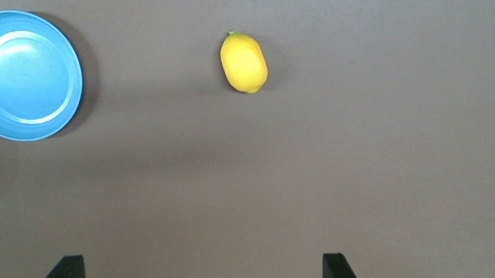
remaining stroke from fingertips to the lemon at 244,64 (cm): 39.5
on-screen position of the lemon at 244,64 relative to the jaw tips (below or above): above
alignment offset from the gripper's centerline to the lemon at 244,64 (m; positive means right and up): (0.031, 0.081)
